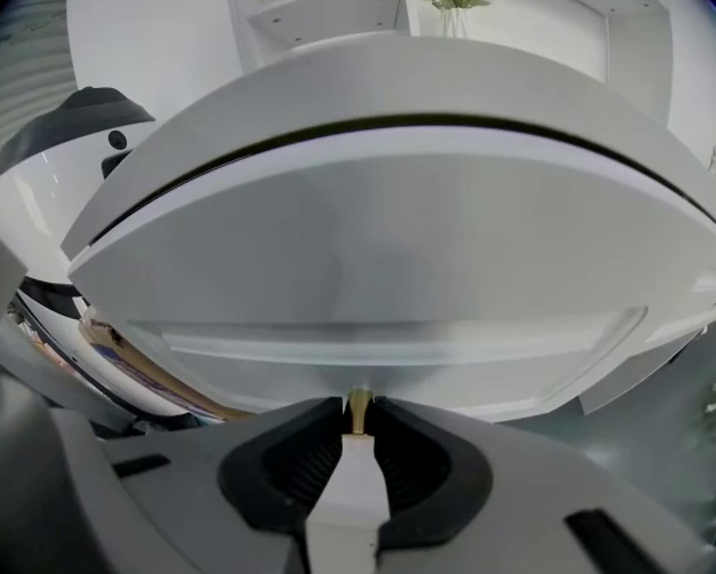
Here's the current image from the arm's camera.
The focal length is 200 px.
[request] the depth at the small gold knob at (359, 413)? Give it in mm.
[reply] 98 mm from the camera.
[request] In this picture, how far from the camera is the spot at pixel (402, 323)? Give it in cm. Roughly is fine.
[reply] The camera is 8 cm from the spot at pixel (402, 323).
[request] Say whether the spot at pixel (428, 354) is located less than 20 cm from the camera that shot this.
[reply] Yes.
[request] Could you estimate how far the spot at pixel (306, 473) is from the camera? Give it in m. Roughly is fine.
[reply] Estimated at 0.06 m.
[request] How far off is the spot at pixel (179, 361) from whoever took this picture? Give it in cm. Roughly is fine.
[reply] Depth: 12 cm.
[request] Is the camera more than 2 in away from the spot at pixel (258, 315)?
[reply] Yes.
